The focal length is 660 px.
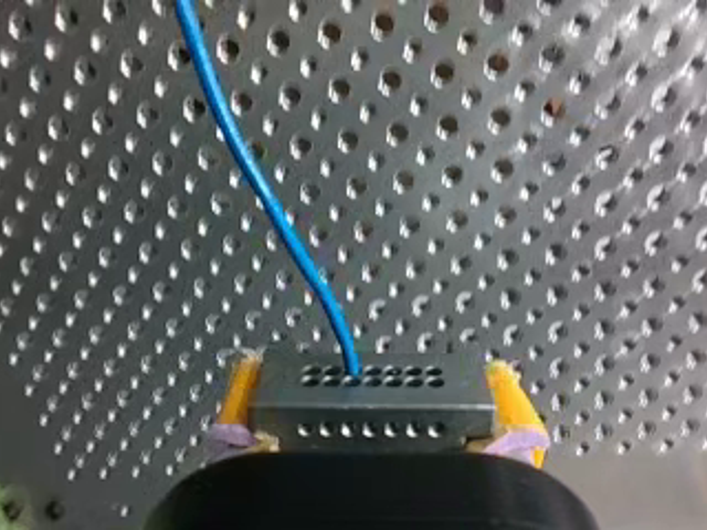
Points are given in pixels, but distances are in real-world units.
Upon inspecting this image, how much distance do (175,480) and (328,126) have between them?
224mm

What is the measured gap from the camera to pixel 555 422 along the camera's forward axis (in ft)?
1.071

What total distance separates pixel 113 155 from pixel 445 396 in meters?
0.221

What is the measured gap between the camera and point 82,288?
1.049 feet

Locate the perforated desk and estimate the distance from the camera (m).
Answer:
(613, 166), 0.265 m

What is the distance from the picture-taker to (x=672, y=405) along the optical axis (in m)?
0.315

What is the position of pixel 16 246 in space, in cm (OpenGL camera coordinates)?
(-15.6, 0.9, -31.3)

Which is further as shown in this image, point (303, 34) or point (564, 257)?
point (564, 257)

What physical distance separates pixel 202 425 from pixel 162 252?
4.06 inches

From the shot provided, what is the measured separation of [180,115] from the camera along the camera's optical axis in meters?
0.275

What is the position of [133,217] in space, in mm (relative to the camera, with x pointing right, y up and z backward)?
(-99, 21, -301)

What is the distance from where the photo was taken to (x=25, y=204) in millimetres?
306

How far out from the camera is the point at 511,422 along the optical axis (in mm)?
115

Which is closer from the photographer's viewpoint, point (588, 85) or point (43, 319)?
point (588, 85)

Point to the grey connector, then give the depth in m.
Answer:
(370, 396), 0.112 m

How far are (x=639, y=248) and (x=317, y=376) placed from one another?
20.7 centimetres

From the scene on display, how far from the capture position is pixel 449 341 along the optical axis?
1.022 feet

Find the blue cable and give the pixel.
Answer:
(275, 217)

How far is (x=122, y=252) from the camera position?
0.308 m
